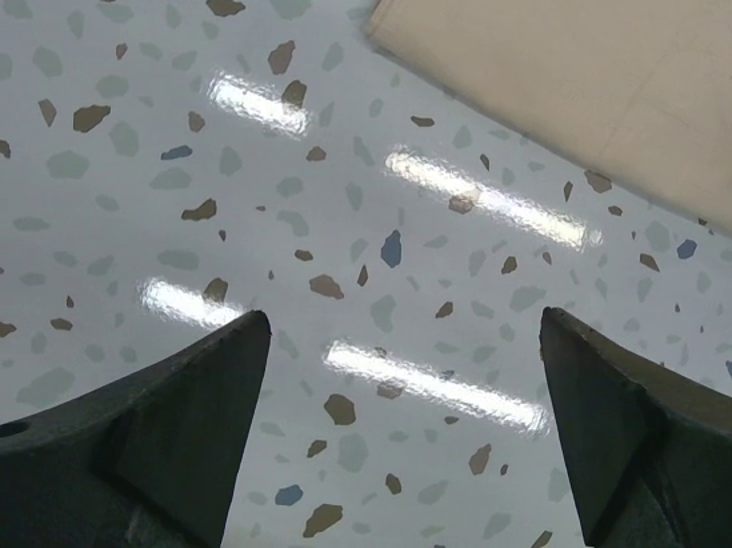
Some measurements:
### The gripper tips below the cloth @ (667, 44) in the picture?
yes

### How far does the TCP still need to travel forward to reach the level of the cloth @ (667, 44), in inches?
around 8.4 inches

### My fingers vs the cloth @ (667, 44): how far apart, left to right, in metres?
right 0.152 metres

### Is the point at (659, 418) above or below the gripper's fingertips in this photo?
below

